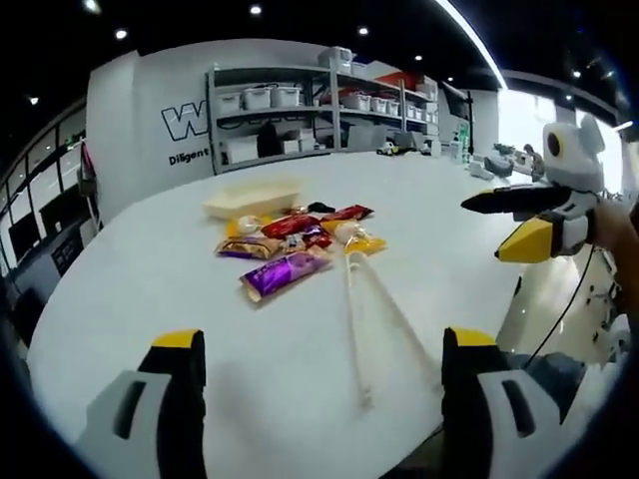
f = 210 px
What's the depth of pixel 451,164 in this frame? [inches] 38.2 inches
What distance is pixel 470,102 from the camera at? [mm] 1404 millimetres
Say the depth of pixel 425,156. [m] 1.262 metres
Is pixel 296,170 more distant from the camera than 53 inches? no
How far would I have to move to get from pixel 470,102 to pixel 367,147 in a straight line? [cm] 139.4 centimetres
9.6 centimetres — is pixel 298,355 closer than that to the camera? no
